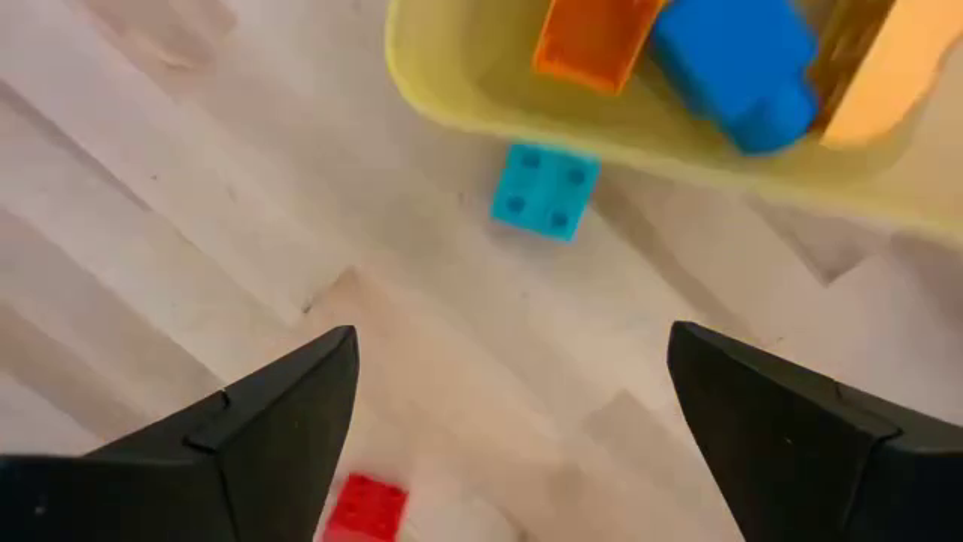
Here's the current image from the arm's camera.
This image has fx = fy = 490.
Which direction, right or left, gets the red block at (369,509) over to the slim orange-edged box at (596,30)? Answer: Right.
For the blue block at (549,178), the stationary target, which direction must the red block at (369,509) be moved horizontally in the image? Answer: Right.
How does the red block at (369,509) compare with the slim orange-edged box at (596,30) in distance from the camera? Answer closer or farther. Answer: Farther.
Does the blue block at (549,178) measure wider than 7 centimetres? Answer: No.
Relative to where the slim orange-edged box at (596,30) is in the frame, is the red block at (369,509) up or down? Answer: Down.
